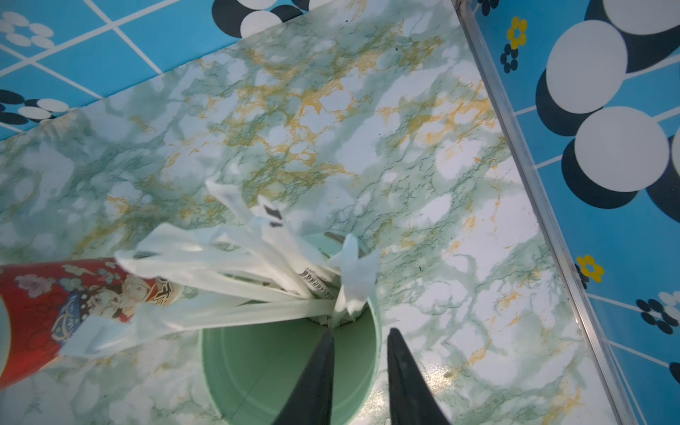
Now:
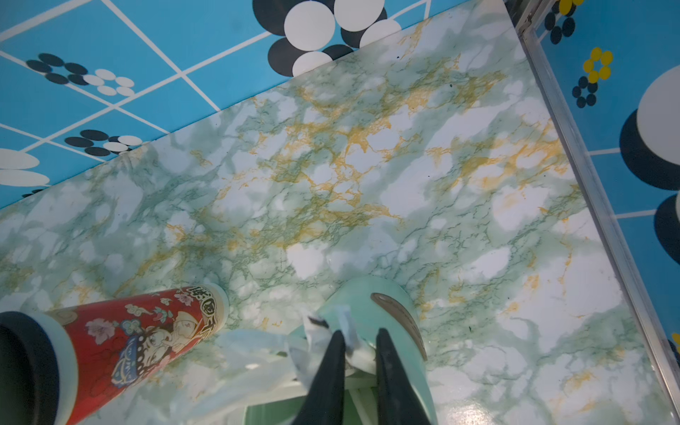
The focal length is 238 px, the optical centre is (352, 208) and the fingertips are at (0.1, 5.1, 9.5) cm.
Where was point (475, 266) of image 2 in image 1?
[423, 213]
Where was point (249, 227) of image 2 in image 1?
[202, 194]
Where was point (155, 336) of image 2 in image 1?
[101, 295]
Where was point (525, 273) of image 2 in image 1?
[464, 215]
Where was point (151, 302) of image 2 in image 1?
[94, 265]
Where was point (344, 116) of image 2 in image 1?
[297, 78]
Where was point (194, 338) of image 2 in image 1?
[148, 303]
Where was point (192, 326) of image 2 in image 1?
[144, 290]
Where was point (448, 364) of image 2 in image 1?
[403, 302]
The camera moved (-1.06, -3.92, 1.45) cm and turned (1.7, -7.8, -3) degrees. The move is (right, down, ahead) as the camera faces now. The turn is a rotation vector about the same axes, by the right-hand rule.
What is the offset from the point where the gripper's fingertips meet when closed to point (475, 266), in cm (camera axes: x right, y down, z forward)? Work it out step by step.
In image 1: (423, 213)
Lens distortion: small, but non-square pixels can throw off triangulation
Depth by eye ≈ 25.4 cm
Right of the camera ≈ 13.0 cm
Down from the camera ≈ 5.9 cm
Offset = (right, down, depth) - fingertips = (13.0, 5.9, 25.4) - (0.1, 5.1, 9.5) = (12.9, 0.8, 15.9) cm
Is that point where the fingertips would close? no
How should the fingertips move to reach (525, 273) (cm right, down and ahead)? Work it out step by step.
In image 1: (464, 215)
Lens distortion: small, but non-square pixels can throw off triangulation
Depth by eye ≈ 24.6 cm
Right of the camera ≈ 17.8 cm
Down from the camera ≈ 6.3 cm
Offset = (right, down, depth) - fingertips = (17.8, 6.3, 24.6) - (0.1, 5.1, 9.5) = (17.7, 1.2, 15.1) cm
Is that point where the fingertips would close? no
